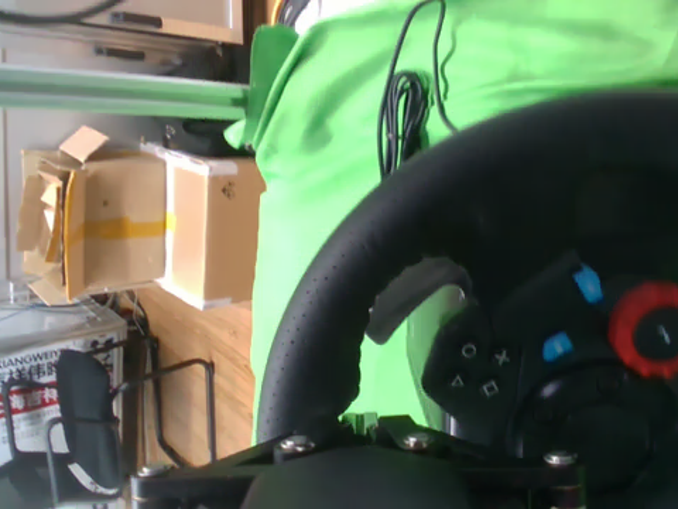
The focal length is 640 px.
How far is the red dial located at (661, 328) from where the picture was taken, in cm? 23.5 centimetres
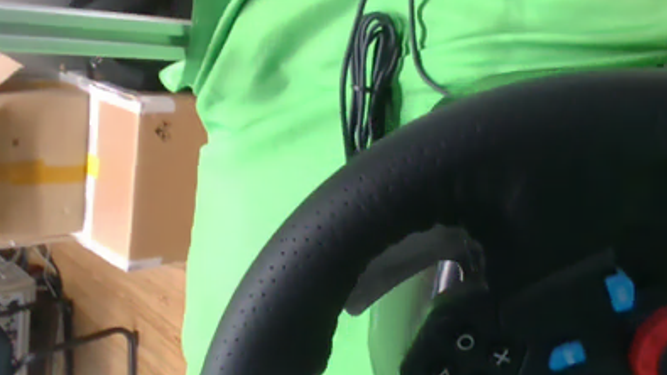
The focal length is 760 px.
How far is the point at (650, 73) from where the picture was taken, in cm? 22.3 centimetres
